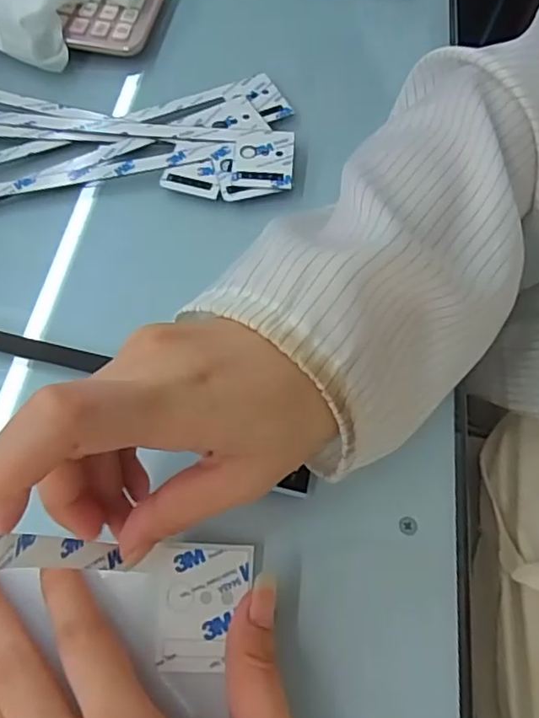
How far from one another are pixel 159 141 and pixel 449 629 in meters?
0.305

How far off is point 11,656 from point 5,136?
0.294 metres

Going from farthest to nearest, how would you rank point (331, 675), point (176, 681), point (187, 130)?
point (187, 130) > point (331, 675) > point (176, 681)

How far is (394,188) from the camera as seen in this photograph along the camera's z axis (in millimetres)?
257

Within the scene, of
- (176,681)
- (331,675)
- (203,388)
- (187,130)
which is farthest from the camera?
(187,130)

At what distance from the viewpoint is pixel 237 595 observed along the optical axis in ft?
0.815

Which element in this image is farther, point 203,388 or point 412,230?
point 412,230

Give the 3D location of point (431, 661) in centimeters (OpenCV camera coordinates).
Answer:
(6.8, 12.7, 26.4)

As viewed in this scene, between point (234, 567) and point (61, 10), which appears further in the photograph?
point (61, 10)

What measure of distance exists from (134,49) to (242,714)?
1.287ft

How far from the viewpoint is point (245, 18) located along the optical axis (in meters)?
0.700

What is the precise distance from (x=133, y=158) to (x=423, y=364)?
0.720ft

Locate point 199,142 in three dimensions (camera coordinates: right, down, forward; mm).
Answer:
(-44, -136, 357)

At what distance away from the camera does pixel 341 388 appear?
0.206 meters

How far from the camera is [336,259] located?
0.214 m

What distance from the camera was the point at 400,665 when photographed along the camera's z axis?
10.36 inches

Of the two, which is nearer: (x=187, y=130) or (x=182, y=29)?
(x=187, y=130)

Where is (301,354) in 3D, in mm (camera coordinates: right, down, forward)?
(10, -2, 201)

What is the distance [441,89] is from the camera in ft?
0.970

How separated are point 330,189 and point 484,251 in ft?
2.666

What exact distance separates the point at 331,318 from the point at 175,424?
6.6cm

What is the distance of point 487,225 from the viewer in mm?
253

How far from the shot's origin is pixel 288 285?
21.2 centimetres
